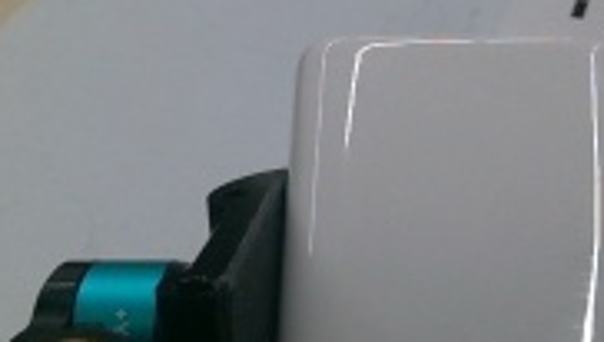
Pixel <260, 297> lies at roughly 0.086 metres from the camera.
The camera depth at the adapter at <466, 227> is 0.089 metres.
The 3D distance between pixel <127, 48> and the adapter at <466, 227> comes to 0.304 metres.
Pixel <61, 303> is at a depth of 0.085 metres.
A string stretched from pixel <174, 197> to pixel <462, 230> would measure 0.221 metres.
The Euclidean distance from pixel <403, 164> to pixel <61, 303> measures 0.045 metres.
